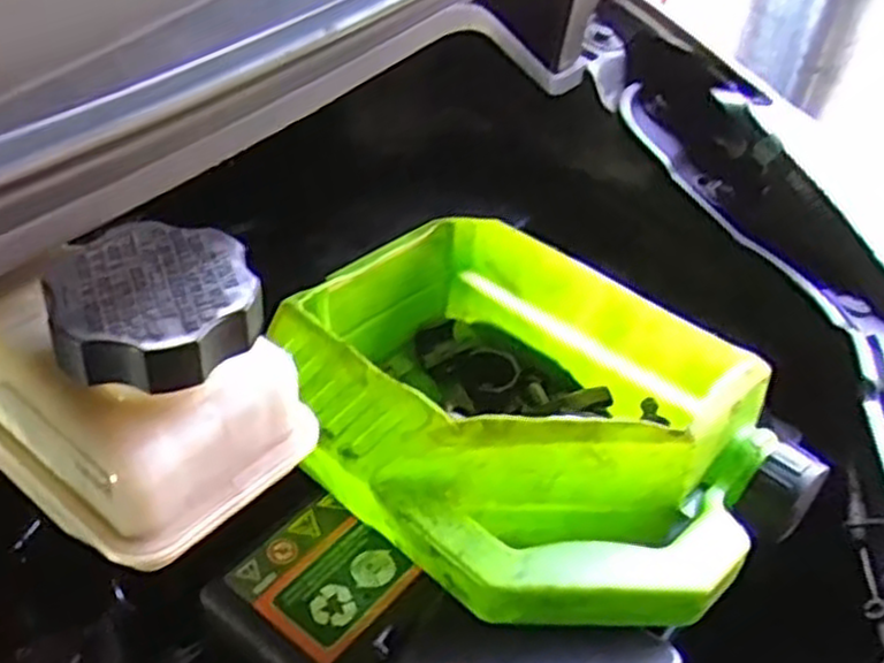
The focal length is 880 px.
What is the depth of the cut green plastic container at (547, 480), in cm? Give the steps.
Endpoints: (296, 292), (697, 622)
Real size ≈ 24.2 cm
Size in the image = √((697 − 296)² + (622 − 292)²) = 519 px
Distance from the camera = focal length × real size ÷ size in the image = 880 × 24.2 ÷ 519 = 41.0 cm
